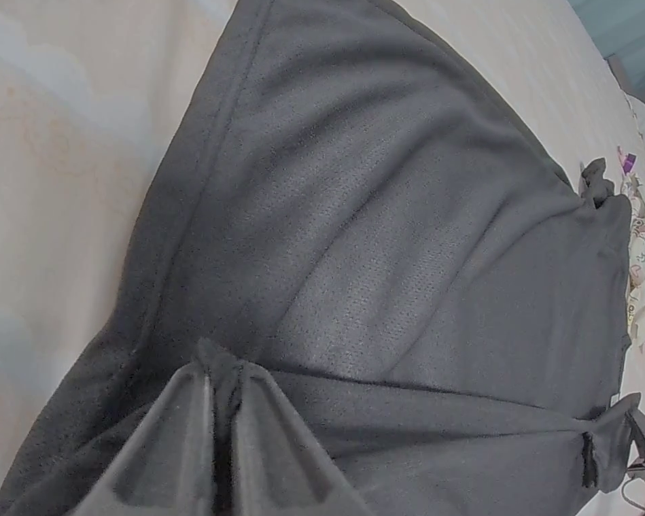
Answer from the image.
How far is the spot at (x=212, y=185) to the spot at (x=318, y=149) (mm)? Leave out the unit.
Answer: 49
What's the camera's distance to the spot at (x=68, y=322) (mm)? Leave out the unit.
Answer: 82
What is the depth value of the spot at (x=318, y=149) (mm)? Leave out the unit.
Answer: 138
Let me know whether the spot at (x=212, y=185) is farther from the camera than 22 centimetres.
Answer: no
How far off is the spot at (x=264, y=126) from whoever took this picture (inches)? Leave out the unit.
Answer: 4.9
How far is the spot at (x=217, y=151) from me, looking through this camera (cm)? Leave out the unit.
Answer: 11.3
